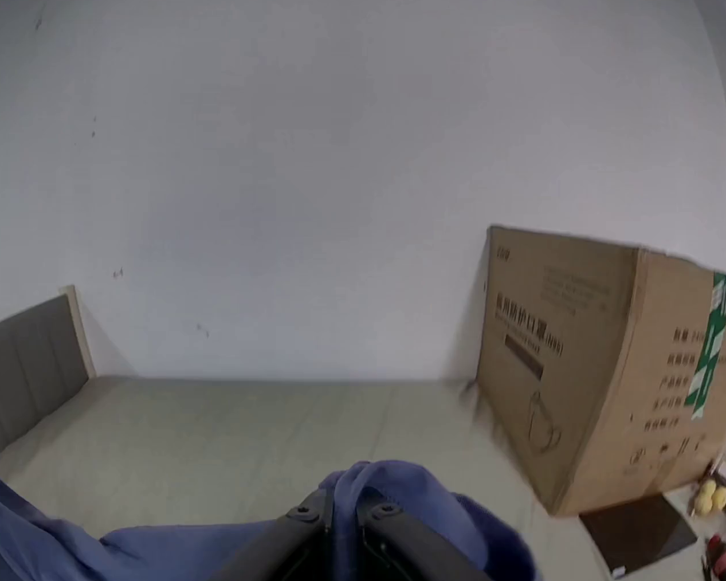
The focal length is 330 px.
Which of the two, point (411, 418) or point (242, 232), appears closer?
point (411, 418)

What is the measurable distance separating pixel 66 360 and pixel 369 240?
119.3 cm

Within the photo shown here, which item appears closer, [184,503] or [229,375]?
[184,503]

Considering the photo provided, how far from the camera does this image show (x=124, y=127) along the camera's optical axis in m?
0.86

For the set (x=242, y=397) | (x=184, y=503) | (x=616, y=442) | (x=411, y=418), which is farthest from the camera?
(x=242, y=397)

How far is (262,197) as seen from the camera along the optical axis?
92.9 cm

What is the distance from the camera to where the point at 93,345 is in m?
1.01

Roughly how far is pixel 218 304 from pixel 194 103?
0.67 metres

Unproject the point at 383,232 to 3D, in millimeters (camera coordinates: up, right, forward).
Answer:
(172, 59, 953)

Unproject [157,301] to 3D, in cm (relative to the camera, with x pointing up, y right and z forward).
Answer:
(-1.3, -71.1, 98.8)

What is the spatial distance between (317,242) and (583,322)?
0.72 meters

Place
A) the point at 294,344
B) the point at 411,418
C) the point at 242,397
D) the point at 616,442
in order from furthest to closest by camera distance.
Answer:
the point at 294,344, the point at 242,397, the point at 411,418, the point at 616,442

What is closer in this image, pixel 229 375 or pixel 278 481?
pixel 278 481

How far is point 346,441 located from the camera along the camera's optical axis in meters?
0.70

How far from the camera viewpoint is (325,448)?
67.7 centimetres

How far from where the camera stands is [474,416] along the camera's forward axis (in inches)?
31.81

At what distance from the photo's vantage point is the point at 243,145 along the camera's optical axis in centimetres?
89.5

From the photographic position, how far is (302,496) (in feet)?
1.71

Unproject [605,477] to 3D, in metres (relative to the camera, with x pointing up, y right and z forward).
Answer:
(-0.317, 0.457, 0.421)

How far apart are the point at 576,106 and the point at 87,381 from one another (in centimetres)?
205.1

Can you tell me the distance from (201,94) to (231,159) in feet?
0.87

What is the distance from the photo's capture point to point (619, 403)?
39.1cm

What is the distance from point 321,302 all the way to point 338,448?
0.46 meters
